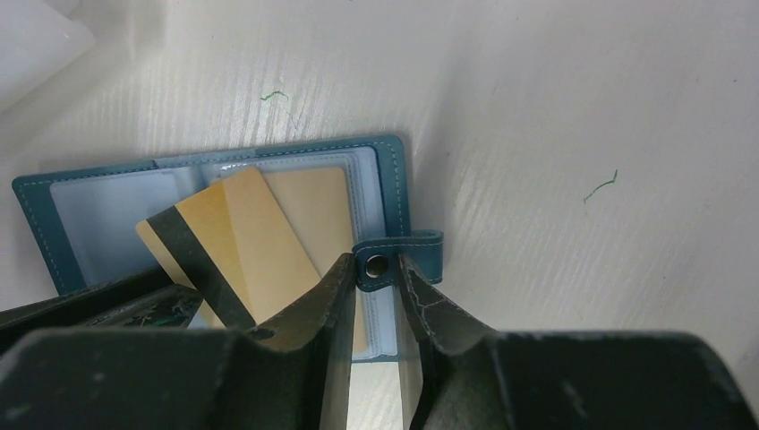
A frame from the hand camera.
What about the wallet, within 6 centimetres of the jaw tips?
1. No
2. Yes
1. No

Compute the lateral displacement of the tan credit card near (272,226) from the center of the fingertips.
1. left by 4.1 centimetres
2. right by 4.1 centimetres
1. left by 4.1 centimetres

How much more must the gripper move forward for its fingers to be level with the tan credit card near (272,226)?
1.5 centimetres.

